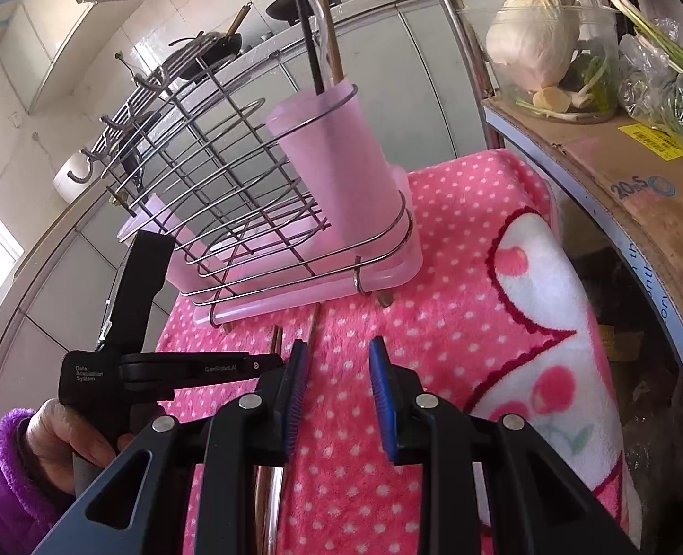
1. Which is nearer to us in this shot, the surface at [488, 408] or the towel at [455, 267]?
the surface at [488, 408]
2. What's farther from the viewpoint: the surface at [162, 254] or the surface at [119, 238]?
the surface at [119, 238]
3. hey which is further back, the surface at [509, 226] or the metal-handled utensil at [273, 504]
the surface at [509, 226]
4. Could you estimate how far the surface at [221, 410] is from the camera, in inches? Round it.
~3 inches
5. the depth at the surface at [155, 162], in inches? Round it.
~36 inches
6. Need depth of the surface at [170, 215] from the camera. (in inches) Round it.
~10 inches
